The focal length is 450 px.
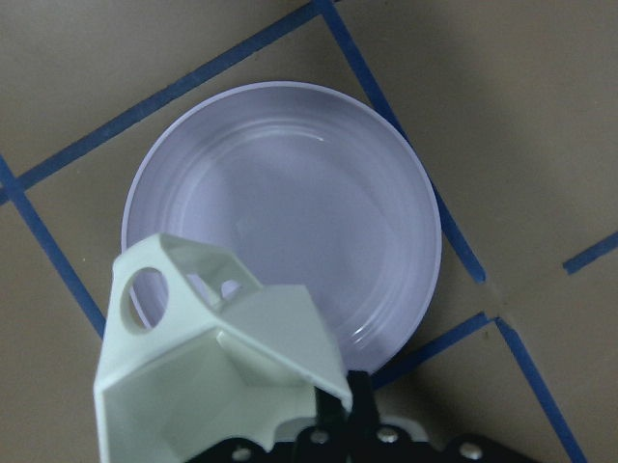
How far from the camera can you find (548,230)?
1.014 feet

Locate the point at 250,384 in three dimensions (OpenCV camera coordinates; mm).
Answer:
(-32, 79, 229)

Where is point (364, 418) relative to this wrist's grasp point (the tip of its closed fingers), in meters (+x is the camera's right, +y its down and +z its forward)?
(0.002, -0.006, -0.036)

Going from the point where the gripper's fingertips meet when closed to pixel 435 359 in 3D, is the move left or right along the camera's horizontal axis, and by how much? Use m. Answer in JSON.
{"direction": "right", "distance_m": 0.074}

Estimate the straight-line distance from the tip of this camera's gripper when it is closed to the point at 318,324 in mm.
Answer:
40

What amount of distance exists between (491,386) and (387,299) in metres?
0.101

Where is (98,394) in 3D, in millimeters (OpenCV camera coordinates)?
(-69, 53, 145)

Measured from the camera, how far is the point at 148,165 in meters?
0.273

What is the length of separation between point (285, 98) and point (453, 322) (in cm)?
19.0

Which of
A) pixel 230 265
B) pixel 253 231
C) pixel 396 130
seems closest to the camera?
pixel 230 265

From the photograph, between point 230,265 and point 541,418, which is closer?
point 230,265

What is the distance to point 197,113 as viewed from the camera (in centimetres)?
27.5

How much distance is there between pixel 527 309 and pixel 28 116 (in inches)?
14.18

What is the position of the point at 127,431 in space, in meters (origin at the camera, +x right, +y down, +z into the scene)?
(-0.063, 0.069, 0.152)

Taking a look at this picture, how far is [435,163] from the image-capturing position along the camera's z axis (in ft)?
0.991

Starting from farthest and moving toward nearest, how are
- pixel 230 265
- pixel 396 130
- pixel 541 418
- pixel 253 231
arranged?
pixel 541 418 > pixel 253 231 > pixel 396 130 > pixel 230 265

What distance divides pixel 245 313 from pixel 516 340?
22.6 cm

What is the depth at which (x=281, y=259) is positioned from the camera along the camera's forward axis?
0.299 m

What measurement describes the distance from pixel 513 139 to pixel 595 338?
6.05 inches

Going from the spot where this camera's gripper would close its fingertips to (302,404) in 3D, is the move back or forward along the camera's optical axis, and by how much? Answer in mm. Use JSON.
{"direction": "forward", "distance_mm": 38}

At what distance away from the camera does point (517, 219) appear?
30.7 cm

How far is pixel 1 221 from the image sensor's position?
0.963 feet

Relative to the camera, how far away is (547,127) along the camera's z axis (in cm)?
30.3

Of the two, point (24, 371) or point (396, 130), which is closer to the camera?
point (396, 130)

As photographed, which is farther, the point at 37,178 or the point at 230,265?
the point at 37,178

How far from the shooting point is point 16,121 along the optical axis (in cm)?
28.9

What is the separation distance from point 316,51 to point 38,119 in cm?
18.6
